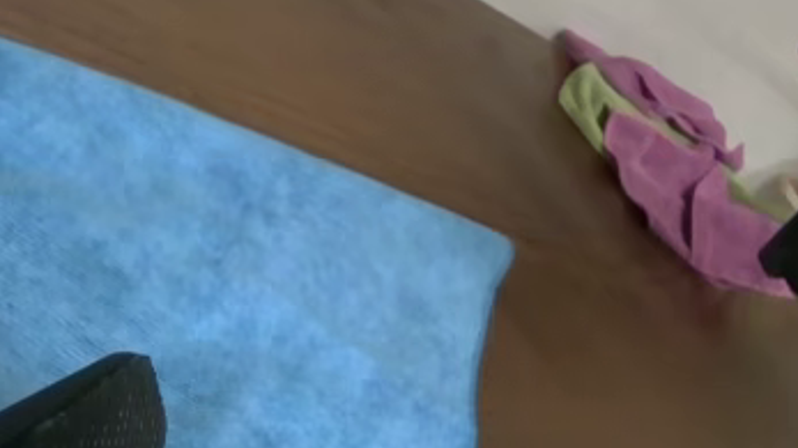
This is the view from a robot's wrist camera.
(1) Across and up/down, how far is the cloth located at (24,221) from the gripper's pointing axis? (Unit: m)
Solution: left 0.157; down 0.064
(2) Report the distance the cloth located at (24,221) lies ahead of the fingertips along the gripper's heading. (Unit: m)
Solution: 0.137
